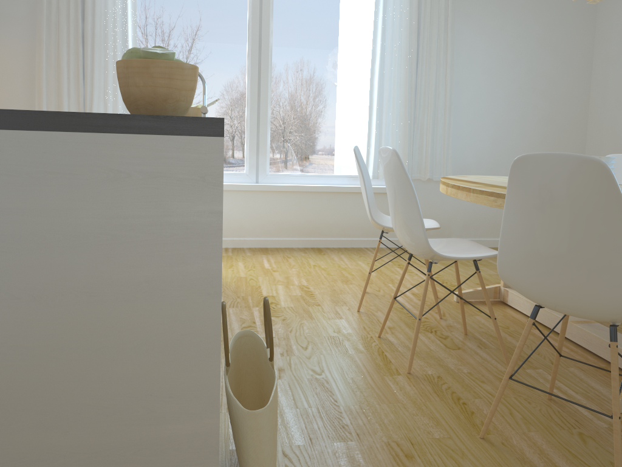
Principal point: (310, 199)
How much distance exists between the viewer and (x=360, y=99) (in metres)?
4.73

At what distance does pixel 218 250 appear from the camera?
1.14 meters

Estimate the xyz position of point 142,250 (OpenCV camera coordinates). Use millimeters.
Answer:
(-348, 106, 1111)

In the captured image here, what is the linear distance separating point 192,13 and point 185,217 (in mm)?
3719

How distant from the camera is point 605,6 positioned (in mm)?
4812

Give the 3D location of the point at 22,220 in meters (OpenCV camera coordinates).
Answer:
(-0.57, 0.04, 1.07)

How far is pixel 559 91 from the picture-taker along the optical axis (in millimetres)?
4941

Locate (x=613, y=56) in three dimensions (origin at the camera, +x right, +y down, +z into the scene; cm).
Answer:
(265, -125, 470)

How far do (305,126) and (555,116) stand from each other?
2.33 metres

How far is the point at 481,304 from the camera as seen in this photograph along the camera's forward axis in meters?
3.15

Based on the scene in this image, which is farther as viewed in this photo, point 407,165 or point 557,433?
point 407,165

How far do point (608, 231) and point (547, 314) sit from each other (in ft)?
5.06

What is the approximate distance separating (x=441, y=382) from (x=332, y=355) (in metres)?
0.48

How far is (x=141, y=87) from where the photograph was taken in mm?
1301

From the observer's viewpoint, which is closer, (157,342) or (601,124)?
(157,342)

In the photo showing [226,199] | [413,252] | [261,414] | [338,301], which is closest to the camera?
[261,414]

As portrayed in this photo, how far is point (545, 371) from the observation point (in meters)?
2.21

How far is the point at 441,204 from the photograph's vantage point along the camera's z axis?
16.0ft

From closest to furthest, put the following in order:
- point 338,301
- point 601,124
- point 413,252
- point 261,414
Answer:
point 261,414
point 413,252
point 338,301
point 601,124

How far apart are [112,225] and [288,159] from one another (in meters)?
3.61

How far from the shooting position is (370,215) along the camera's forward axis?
2866mm

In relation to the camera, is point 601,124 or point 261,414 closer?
point 261,414

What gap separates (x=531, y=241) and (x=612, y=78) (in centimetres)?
396
